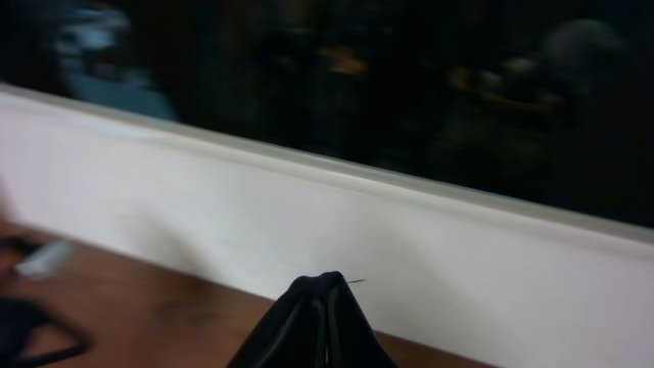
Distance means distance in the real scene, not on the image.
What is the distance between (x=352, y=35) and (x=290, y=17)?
3.77 inches

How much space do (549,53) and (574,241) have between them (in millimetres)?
286

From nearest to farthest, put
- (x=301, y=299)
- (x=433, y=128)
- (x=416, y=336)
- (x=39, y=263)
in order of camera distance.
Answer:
1. (x=301, y=299)
2. (x=39, y=263)
3. (x=433, y=128)
4. (x=416, y=336)

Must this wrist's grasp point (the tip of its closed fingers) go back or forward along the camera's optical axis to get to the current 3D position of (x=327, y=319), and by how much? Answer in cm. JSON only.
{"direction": "back", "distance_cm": 2.6}

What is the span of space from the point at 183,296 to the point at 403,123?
0.62 metres

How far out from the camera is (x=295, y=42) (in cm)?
51.1

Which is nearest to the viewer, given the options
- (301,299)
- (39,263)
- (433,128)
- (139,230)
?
(301,299)

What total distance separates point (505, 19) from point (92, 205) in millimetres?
888

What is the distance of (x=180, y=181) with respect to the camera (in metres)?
0.65

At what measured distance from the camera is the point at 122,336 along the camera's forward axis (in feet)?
2.19

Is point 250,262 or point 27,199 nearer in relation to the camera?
point 250,262

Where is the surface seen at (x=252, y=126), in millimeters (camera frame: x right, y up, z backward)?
(-129, 102, -604)

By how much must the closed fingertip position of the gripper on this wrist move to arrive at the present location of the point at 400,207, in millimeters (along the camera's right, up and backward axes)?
(127, -6, -459)

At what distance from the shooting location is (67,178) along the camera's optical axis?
73.7 cm

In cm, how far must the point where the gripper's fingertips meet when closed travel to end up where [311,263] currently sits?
59.7

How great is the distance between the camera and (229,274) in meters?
0.77

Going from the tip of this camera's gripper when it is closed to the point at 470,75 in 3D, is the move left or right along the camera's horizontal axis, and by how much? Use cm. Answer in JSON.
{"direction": "right", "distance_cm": 21.4}

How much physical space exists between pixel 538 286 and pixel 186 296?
2.361 feet

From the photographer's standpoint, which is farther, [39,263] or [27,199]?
[27,199]

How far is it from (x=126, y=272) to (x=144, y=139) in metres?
0.38

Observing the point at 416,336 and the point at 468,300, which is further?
the point at 416,336

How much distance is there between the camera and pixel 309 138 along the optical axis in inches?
23.28

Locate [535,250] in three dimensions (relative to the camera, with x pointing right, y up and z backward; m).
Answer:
(0.344, -0.111, -0.534)

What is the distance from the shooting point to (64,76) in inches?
25.45

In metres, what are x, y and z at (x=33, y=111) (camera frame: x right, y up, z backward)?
(-0.586, 0.142, -0.662)

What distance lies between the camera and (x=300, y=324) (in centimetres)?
6.6

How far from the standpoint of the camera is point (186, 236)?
735 millimetres
